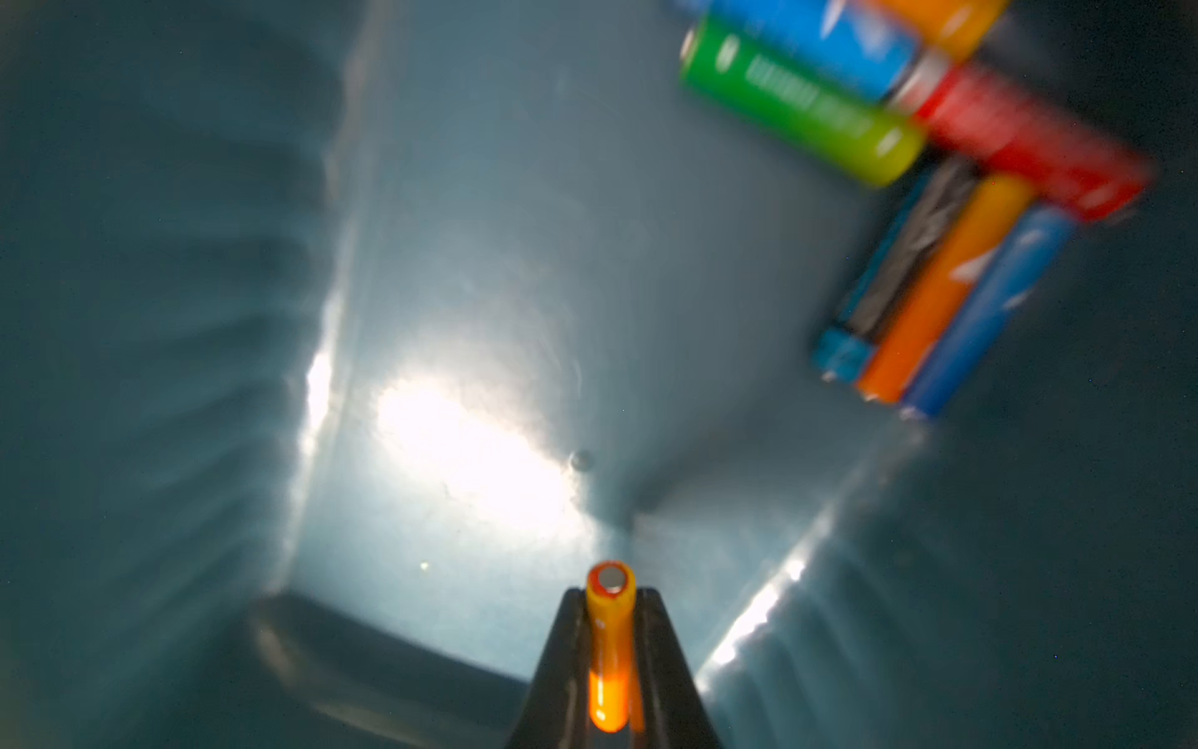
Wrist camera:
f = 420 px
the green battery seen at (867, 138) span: 4.6 centimeters
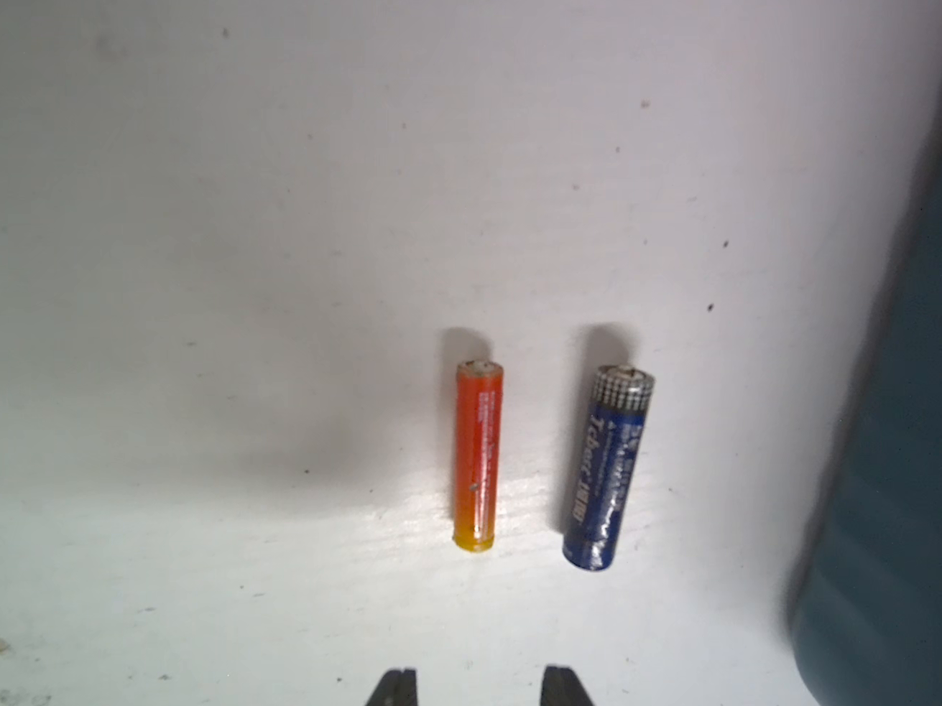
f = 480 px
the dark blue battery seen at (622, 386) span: 4.8 centimeters
